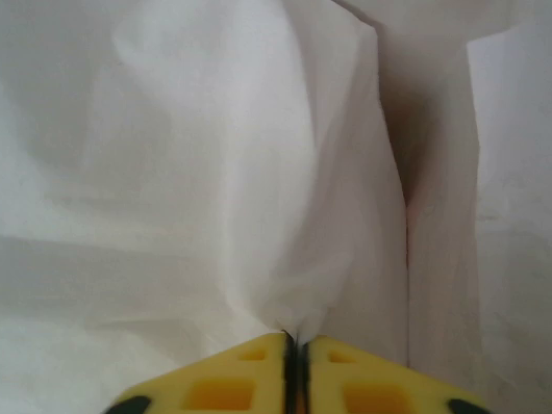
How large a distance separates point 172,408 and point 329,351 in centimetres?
3.3

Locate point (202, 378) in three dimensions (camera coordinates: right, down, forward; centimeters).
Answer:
(-1.3, 3.0, 7.1)

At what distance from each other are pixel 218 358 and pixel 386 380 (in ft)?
0.10

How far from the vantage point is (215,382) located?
72 millimetres

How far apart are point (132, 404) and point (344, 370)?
3.6cm

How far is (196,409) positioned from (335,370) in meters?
0.03

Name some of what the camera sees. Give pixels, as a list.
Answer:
- white paper (201,157)

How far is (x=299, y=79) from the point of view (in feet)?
0.27

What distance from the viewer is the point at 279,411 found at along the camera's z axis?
62mm

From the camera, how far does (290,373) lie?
0.258 feet

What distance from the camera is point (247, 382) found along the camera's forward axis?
0.07 m

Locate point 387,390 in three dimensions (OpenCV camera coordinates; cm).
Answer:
(1.9, 3.2, 6.9)

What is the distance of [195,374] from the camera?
0.07 m

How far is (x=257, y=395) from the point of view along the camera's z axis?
0.219ft

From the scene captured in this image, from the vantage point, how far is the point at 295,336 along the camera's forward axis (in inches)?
3.43
